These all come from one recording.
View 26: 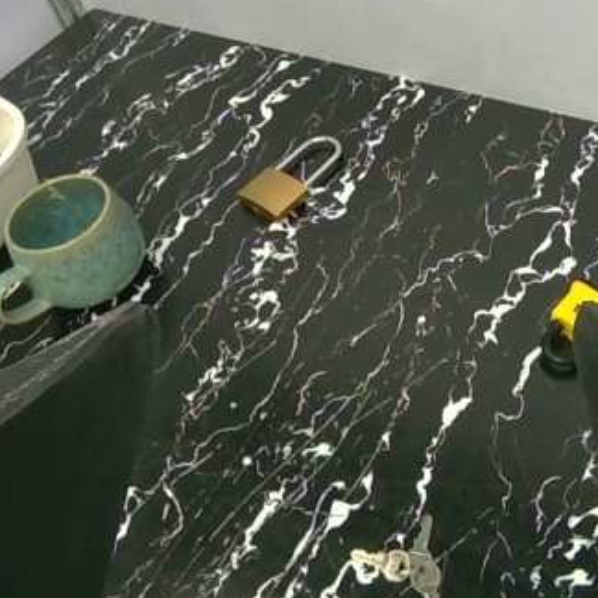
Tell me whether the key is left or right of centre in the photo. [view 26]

right

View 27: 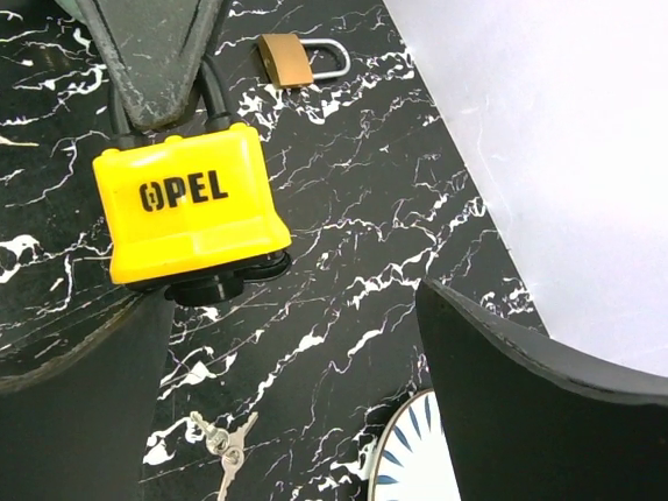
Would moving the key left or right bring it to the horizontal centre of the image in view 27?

right

